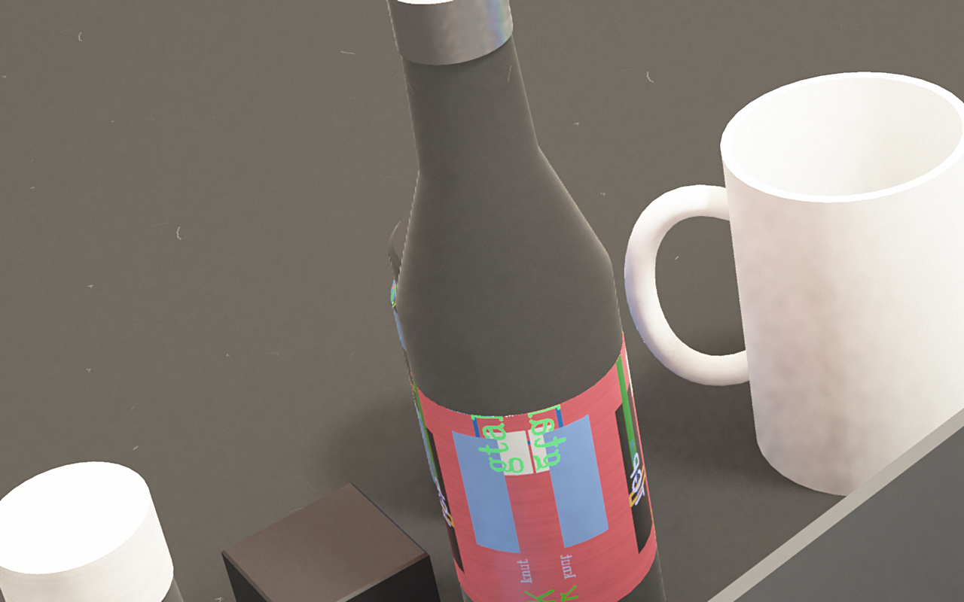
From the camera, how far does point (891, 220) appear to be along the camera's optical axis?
64.4 centimetres

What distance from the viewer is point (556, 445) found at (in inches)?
23.06

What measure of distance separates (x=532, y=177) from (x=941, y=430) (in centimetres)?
12.2

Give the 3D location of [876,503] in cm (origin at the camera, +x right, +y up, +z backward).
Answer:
(9.5, -4.9, -52.2)

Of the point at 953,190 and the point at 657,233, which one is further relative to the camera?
the point at 657,233

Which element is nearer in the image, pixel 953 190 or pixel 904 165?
pixel 953 190

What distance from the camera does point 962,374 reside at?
0.69m

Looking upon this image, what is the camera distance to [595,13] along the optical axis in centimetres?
101.8

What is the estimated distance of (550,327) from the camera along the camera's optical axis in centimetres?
56.7

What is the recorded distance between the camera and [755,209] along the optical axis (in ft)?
2.16

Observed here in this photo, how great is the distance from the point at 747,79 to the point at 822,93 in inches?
9.47

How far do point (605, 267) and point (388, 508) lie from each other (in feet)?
0.61

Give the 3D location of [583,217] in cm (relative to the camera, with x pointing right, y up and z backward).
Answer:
(2.7, 2.2, -58.2)

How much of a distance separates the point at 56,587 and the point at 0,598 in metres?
0.38

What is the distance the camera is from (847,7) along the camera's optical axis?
3.216ft

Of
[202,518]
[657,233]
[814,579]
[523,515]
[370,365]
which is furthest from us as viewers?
[370,365]

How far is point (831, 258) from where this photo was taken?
65.2cm
